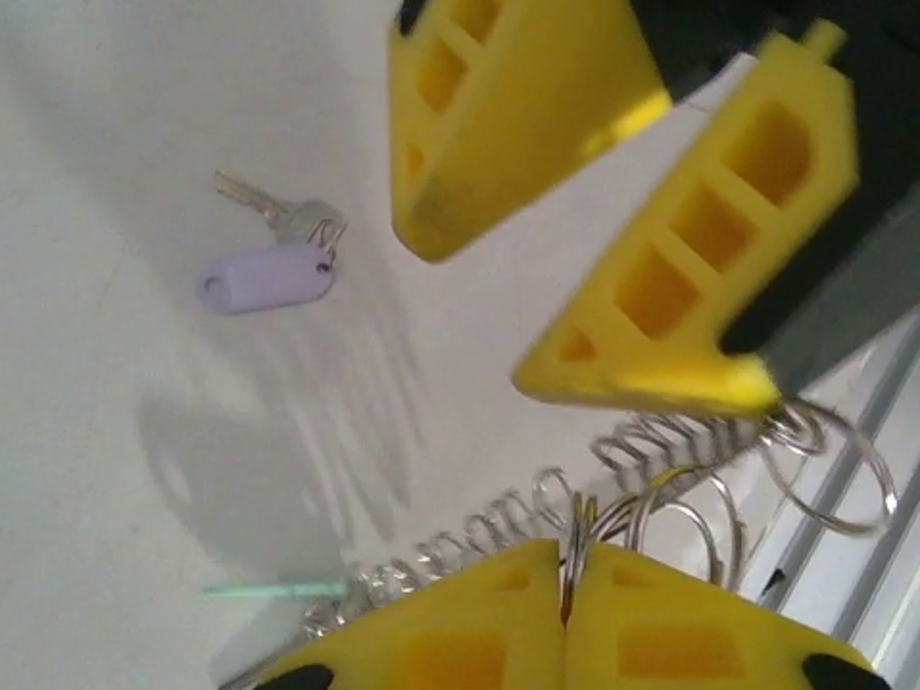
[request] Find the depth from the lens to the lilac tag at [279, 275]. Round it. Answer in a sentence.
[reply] The camera is separated from the lilac tag at [279, 275] by 0.28 m.
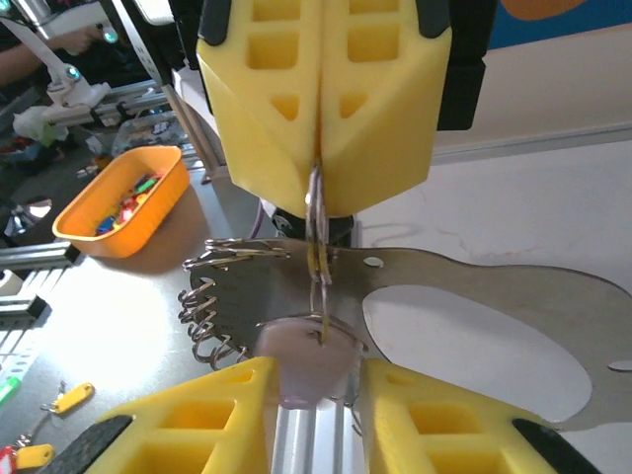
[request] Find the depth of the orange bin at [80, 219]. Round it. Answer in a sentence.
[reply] The camera is separated from the orange bin at [80, 219] by 0.69 m.
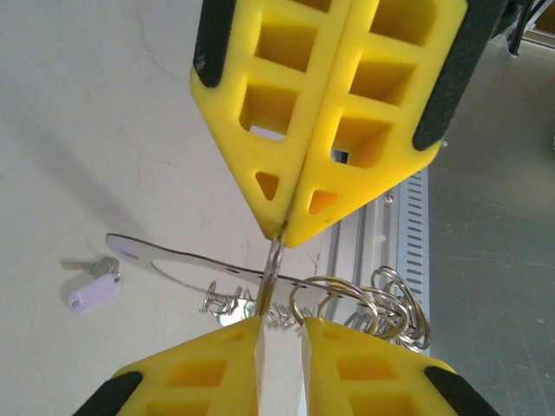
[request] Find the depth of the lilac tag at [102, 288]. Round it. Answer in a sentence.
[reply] The camera is separated from the lilac tag at [102, 288] by 0.32 m.
